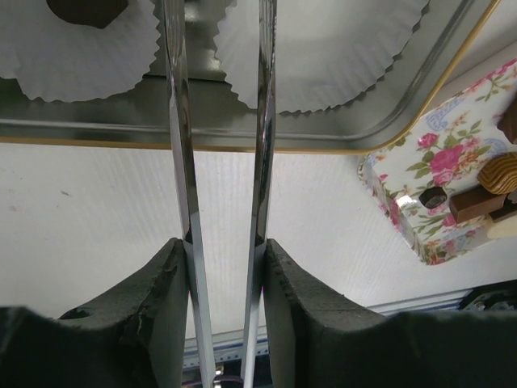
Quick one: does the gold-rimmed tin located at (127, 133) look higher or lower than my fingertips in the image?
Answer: higher
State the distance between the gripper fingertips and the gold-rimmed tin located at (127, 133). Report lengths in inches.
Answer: 2.3 inches
